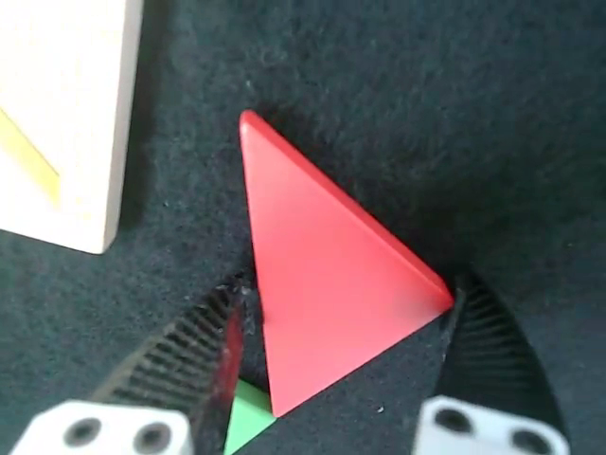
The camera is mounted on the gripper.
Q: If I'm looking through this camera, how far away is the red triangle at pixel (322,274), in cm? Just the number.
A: 11
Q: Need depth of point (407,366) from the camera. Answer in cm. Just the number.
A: 13
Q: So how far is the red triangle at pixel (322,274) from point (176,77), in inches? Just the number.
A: 2
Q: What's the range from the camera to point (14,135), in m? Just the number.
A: 0.09
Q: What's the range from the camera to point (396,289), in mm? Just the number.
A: 106
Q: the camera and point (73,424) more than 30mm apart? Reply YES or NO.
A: YES
